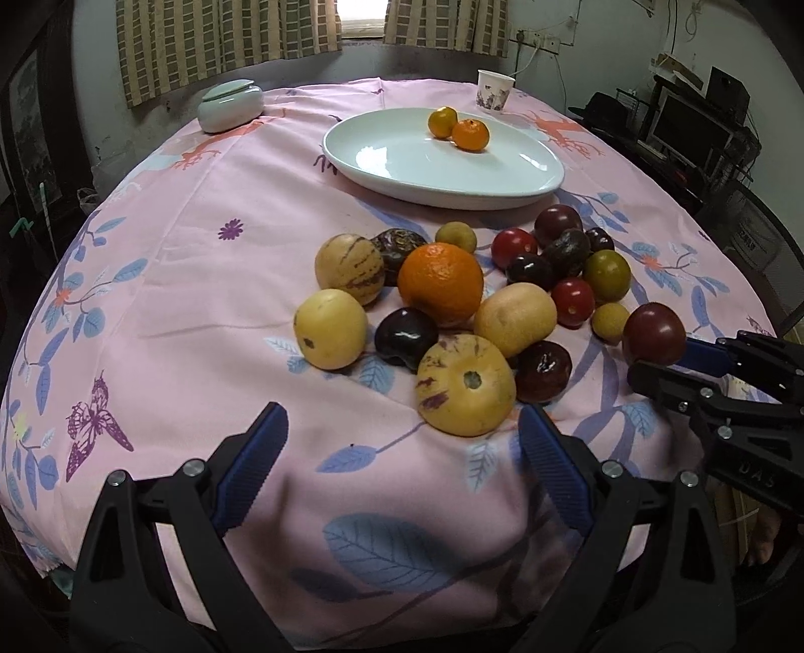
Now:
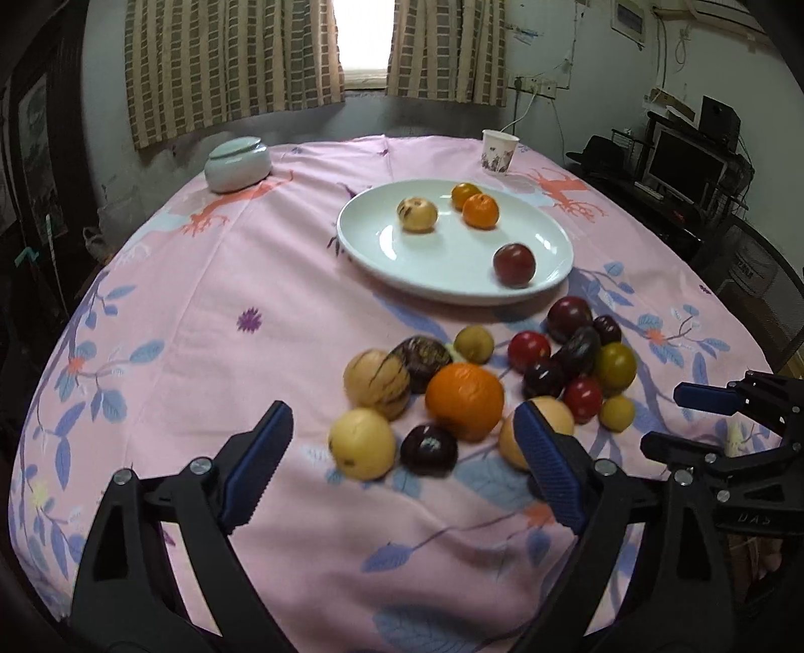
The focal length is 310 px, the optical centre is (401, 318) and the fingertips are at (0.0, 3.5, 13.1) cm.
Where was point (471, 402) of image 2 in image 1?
[445, 276]
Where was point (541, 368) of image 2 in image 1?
[526, 260]
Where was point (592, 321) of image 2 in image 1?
[583, 230]
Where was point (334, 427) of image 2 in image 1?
[300, 307]
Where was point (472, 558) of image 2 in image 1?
[446, 463]
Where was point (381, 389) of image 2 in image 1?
[352, 268]
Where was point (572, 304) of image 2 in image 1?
[561, 211]
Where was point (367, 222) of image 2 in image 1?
[354, 140]
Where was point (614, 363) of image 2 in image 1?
[606, 268]
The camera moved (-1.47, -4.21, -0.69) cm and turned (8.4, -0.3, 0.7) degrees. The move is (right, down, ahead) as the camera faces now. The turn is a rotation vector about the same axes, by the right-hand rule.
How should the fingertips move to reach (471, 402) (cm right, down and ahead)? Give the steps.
Same point in image 1: (445, 276)
Lens distortion: small
Without the rotation = (445, 276) rotated by (-8.4, 0.3, -0.7) degrees = (446, 321)
Shift in y = 321 - 402 = -81 px
Pixels from centre = 321 - 318 = 3 px
Depth = (focal length · move down - pixels from centre · move ahead) / shift = (310 · (-4.21) - 3 · (-0.69)) / (-81) = (-1305.1 - (-2.07)) / (-81) = -1303.03 / (-81) = 16.1 cm
Right of the camera ≈ 3.8 cm
Down from the camera ≈ 4.6 cm
From the fingertips = (right, down, depth) - fingertips = (3.8, 4.6, 16.1) - (0.0, 3.5, 13.1) = (3.8, 1.1, 3.0) cm
Would closing now pinch that exact spot? no
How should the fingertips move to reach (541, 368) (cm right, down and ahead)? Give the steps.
Same point in image 1: (526, 260)
Lens distortion: too large to triangulate
Estimated depth ≈ 18.2 cm
Right of the camera ≈ 9.0 cm
Down from the camera ≈ 3.2 cm
From the fingertips = (right, down, depth) - fingertips = (9.0, 3.2, 18.2) - (0.0, 3.5, 13.1) = (9.0, -0.3, 5.1) cm
Would closing now pinch that exact spot? no
